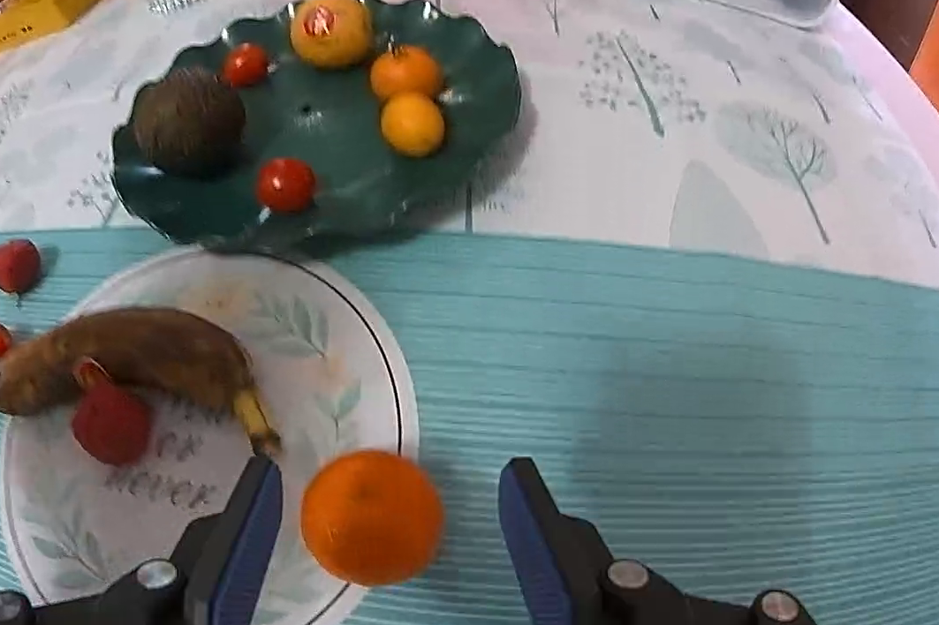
Pick the farther one: the worktop or the orange.
Answer: the worktop
How wide is the orange from the gripper's point of view? A rough figure will do.
Answer: 47 mm
